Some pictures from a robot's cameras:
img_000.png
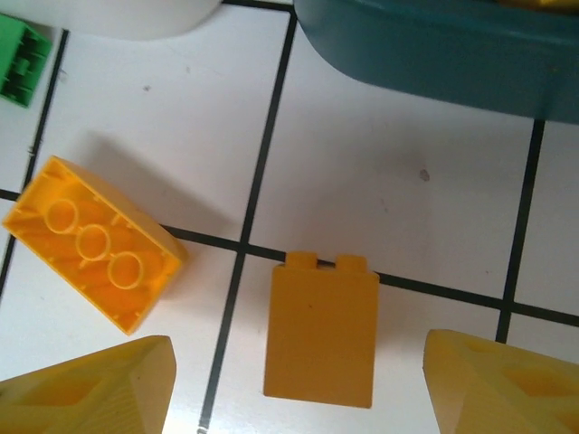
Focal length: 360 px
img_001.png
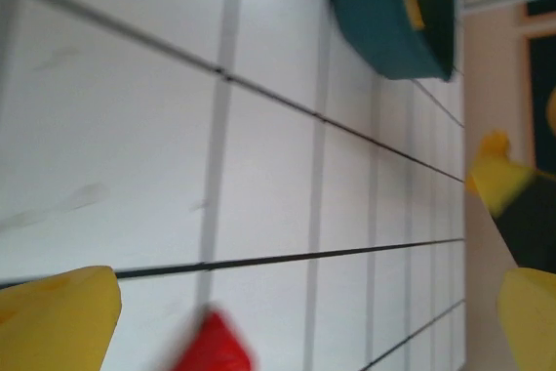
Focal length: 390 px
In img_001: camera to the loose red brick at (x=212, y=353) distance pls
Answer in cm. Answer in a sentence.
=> The loose red brick at (x=212, y=353) lies at roughly 17.3 centimeters from the camera.
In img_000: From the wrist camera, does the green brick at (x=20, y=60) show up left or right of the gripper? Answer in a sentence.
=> To reach the green brick at (x=20, y=60), the hand has to go left.
